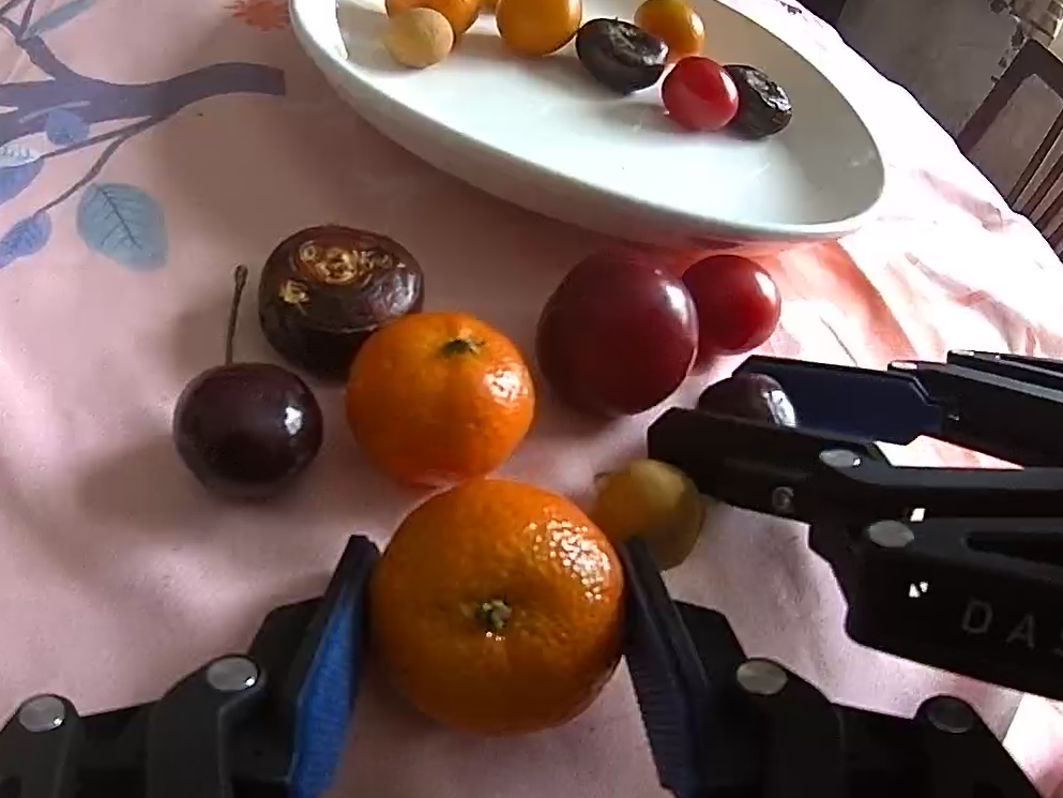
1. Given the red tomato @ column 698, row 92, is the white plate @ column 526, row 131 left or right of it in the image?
Left.
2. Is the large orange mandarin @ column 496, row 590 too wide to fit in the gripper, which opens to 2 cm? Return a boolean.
True
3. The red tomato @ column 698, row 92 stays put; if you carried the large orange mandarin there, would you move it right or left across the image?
Right.
